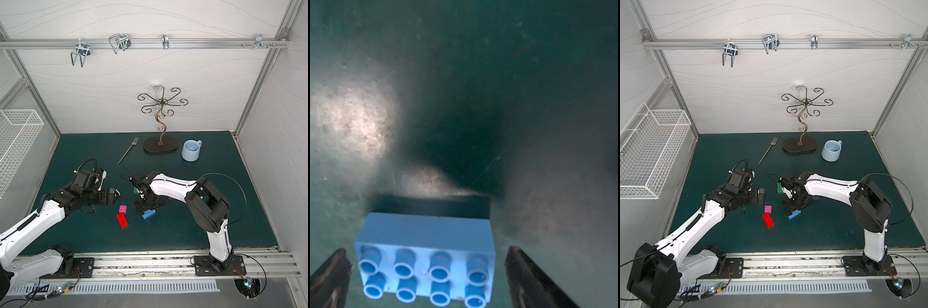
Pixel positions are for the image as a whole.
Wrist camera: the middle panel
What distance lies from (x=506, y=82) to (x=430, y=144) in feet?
0.130

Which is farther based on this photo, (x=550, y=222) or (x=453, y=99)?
(x=550, y=222)

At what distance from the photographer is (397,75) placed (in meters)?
0.079

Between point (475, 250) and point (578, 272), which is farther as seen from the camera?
point (578, 272)

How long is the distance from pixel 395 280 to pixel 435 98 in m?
0.080

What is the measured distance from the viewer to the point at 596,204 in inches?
4.34

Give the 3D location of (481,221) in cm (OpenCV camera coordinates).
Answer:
(0.7, 3.0, 10.1)

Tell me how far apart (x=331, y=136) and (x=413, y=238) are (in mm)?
60

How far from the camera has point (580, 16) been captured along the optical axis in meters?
0.077

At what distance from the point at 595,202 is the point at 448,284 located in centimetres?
7.6

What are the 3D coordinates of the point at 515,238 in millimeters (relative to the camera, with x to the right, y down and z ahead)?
(25, 42, 117)

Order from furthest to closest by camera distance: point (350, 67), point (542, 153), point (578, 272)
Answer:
1. point (578, 272)
2. point (542, 153)
3. point (350, 67)

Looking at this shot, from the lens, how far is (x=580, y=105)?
0.090m

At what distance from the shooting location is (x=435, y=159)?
0.313 ft

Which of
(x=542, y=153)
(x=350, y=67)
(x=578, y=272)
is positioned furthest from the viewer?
(x=578, y=272)

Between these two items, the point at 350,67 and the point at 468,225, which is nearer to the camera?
the point at 350,67

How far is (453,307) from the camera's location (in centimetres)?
14.1

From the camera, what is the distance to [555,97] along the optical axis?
88 mm

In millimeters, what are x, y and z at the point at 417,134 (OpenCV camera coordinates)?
(-22, -9, 90)

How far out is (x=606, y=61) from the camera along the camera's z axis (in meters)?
0.084

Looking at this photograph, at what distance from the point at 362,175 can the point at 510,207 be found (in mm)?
76

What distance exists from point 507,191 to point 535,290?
37 mm

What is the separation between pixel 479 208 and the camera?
0.354 feet
